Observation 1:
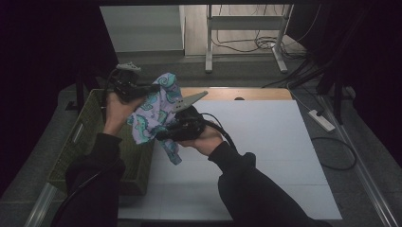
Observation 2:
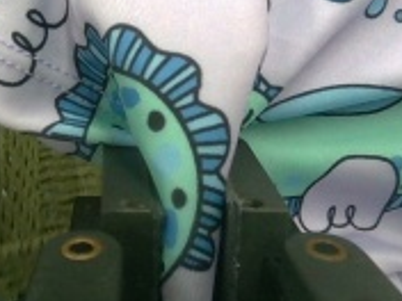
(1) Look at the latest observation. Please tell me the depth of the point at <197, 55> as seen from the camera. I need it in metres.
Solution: about 0.08 m
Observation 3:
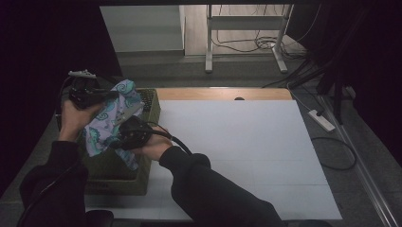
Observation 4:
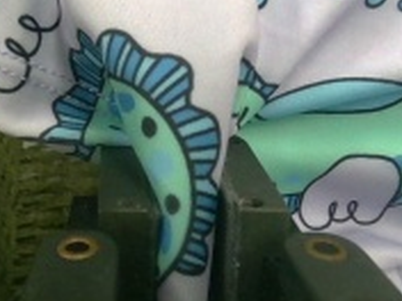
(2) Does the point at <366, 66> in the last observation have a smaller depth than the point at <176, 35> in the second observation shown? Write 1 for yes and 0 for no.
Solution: 0
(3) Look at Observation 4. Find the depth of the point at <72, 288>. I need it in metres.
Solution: about 0.06 m
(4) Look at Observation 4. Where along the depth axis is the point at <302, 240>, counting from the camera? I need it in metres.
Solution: about 0.08 m
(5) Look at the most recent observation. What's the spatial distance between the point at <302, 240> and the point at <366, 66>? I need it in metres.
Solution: about 0.06 m
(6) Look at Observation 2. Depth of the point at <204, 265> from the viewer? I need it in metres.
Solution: about 0.08 m
